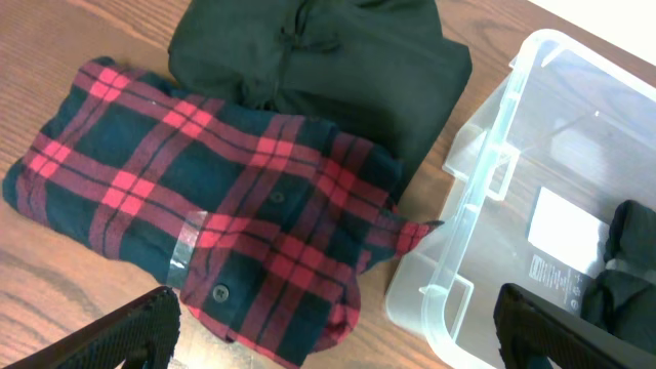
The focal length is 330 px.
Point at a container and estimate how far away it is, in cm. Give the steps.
Position in the image: (555, 139)
Endpoints: (449, 153), (599, 262)
Apparent size = √((599 - 449)² + (262 - 153)²) = 185 px
Actual size ≈ 20.4 cm
Distance from the camera = focal length · actual size / apparent size = 330 · 20.4 / 185 = 36.4 cm
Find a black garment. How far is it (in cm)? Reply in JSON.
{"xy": [350, 62], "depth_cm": 32.5}
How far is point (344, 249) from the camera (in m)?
0.239
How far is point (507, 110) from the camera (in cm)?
23.6
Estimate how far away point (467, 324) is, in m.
0.317
